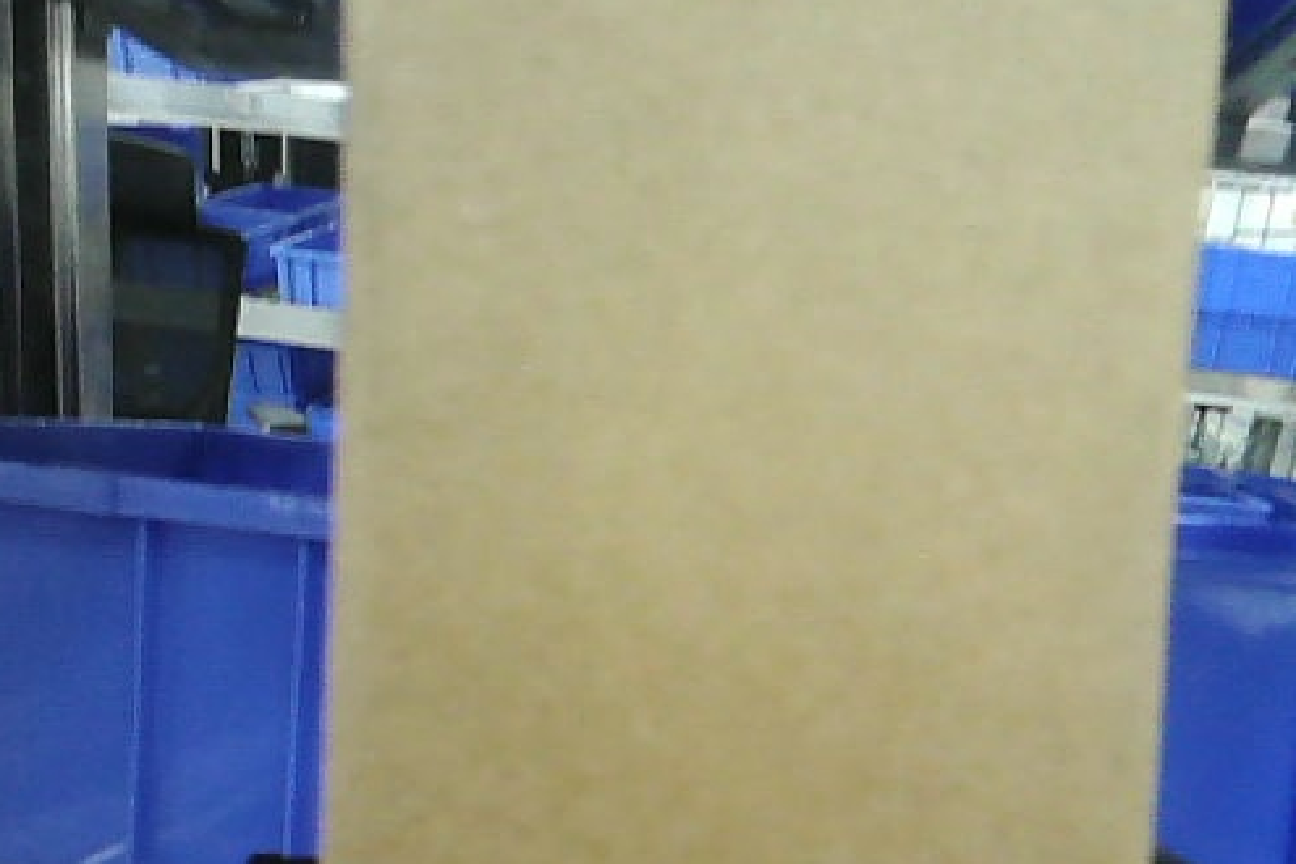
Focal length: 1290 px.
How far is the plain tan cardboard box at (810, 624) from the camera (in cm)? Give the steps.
Actual span ≈ 5.1 cm
Edge pixels: (333, 608), (1166, 636)
Span in the image = sqrt((1166 - 333)^2 + (636 - 608)^2) = 833 px
Depth = focal length * actual span / span in the image = 1290 * 5.1 / 833 = 7.9 cm
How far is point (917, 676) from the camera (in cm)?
7.7
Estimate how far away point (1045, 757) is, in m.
0.079
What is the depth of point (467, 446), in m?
0.077
